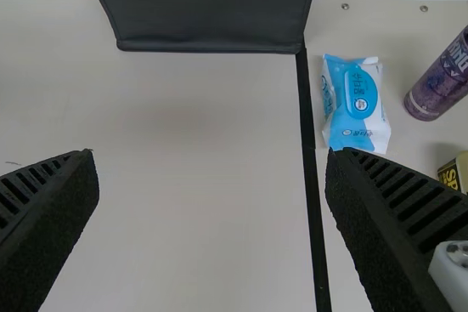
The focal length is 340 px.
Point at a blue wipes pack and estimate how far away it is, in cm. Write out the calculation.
Position in the image: (357, 121)
Opposite edges: (324, 104), (381, 104)
Size in the image = 381 - 324 = 57 px
Actual size ≈ 7.8 cm
Depth = focal length × actual size / size in the image = 340 × 7.8 / 57 = 46.5 cm
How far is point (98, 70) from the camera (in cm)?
52.1
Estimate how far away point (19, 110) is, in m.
0.489
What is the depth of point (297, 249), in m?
0.414
